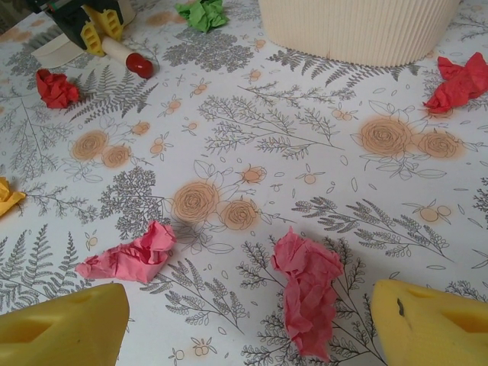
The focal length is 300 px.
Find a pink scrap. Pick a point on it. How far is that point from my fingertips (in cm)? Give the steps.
Where the fingertips would meet: pixel (250, 296), depth: about 9.3 cm
Pink scrap: pixel (307, 290), depth: about 18.1 cm
Forward = object depth - fingertip depth = 18.1 - 9.3 = 8.8 cm
Right of the fingertips: about 3.6 cm
Down from the fingertips: about 3.0 cm
Straight-line distance = sqrt(forward^2 + right^2 + down^2) = sqrt(8.8^2 + 3.6^2 + 3.0^2) = 10.0 cm
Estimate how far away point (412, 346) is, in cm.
7.4
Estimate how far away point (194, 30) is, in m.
0.401
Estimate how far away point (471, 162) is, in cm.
22.9
